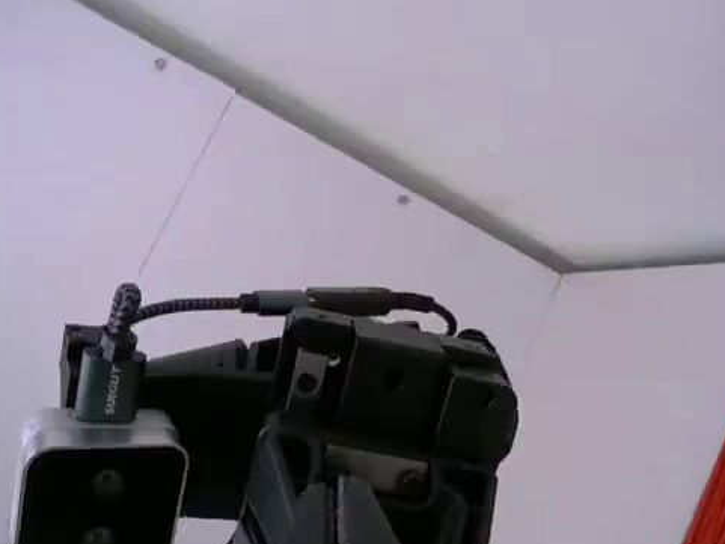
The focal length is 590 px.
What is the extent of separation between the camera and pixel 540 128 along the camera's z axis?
678 mm

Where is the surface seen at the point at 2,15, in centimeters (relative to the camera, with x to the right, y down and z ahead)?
(-49.9, -35.5, 80.2)

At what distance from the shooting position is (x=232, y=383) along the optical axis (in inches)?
7.13

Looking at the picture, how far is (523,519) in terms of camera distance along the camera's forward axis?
78.6 centimetres

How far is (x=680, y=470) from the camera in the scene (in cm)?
61.2

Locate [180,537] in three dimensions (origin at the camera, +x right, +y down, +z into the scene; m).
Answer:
(-0.260, 0.378, 0.813)

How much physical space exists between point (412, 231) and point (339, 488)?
864 millimetres

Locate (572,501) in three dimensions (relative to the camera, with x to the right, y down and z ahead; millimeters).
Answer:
(257, 281, 724)

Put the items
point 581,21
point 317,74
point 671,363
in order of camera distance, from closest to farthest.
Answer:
point 581,21, point 671,363, point 317,74

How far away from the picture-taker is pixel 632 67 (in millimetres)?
523

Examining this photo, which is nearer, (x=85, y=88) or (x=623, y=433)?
(x=623, y=433)

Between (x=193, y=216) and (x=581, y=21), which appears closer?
(x=581, y=21)

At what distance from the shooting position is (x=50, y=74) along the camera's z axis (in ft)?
2.672

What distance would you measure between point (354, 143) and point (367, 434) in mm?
835

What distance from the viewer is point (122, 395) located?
158 millimetres

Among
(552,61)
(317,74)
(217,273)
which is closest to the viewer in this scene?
(552,61)

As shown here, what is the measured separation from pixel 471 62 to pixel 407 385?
53.3 centimetres

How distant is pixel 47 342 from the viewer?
2.600 ft

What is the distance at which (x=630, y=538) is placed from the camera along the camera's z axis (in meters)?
0.622

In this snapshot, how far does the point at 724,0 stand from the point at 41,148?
2.607 feet

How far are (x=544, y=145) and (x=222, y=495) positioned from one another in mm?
620

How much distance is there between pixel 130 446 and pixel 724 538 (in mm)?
570
